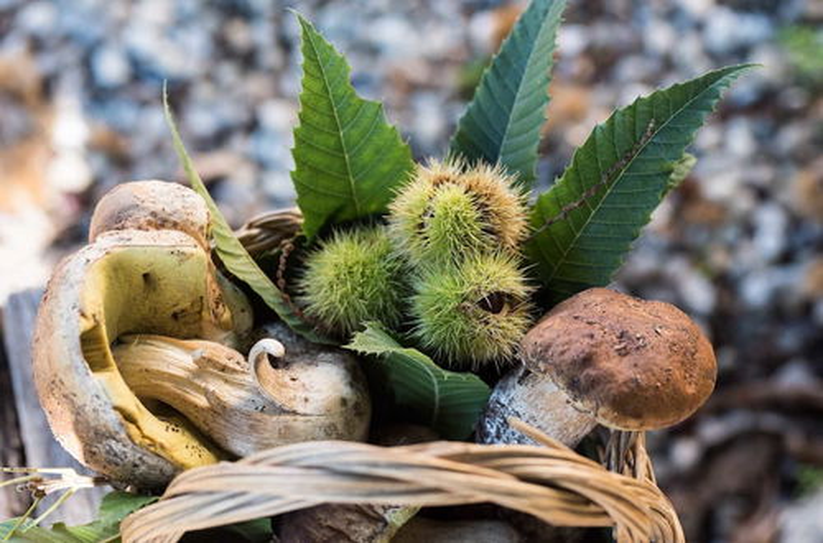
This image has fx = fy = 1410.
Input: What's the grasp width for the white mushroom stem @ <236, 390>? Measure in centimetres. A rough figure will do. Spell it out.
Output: Five centimetres
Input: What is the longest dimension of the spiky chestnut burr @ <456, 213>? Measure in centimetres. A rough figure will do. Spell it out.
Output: Six centimetres
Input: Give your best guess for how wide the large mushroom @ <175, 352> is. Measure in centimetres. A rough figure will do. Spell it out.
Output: Twelve centimetres
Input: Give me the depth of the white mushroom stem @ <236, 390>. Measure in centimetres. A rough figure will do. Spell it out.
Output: Sixty centimetres
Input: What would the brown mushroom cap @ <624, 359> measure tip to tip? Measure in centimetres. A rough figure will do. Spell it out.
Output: Eight centimetres
